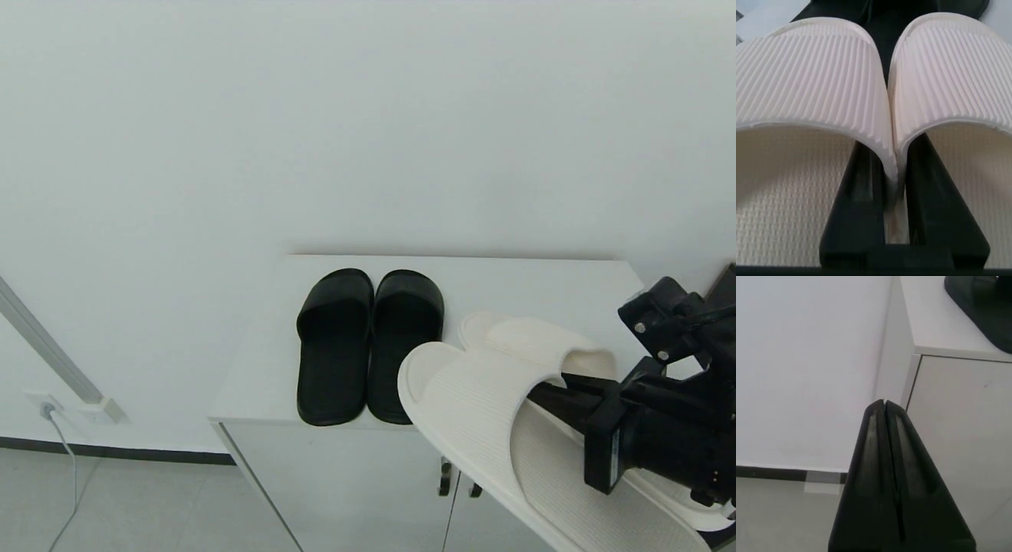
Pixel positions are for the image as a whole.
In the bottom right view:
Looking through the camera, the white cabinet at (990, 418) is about 30 cm away.
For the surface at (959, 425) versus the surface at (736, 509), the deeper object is the surface at (736, 509).
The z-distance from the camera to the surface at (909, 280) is 33 cm.
